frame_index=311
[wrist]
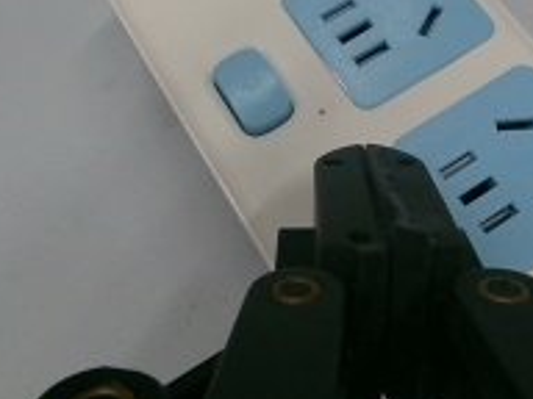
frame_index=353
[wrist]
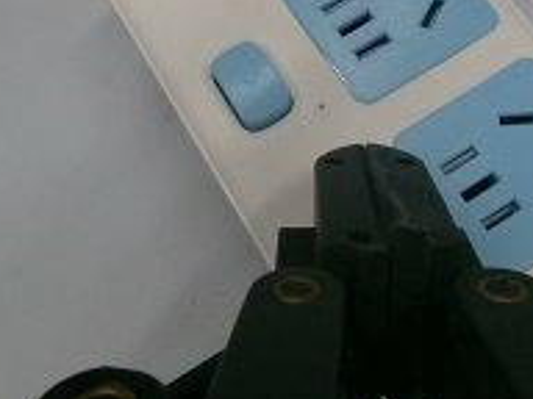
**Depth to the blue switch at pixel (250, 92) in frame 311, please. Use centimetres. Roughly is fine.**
Roughly 12 cm

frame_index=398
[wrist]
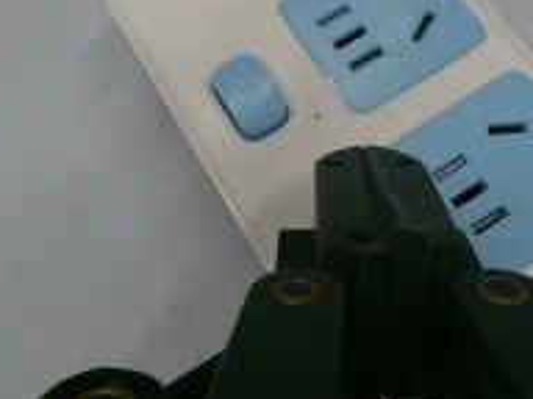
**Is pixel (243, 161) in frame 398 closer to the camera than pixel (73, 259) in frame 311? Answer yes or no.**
Yes

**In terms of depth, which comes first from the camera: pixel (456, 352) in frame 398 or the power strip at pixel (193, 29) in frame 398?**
Pixel (456, 352) in frame 398

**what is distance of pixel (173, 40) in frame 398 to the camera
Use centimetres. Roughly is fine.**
Roughly 14 cm

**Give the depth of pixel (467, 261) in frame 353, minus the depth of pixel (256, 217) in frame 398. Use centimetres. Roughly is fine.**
-4 cm

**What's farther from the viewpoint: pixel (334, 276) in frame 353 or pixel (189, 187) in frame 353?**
Pixel (189, 187) in frame 353

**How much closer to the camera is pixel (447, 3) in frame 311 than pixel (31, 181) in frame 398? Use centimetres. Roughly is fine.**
4 cm

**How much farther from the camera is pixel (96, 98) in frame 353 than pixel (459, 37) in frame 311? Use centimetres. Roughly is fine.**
4 cm

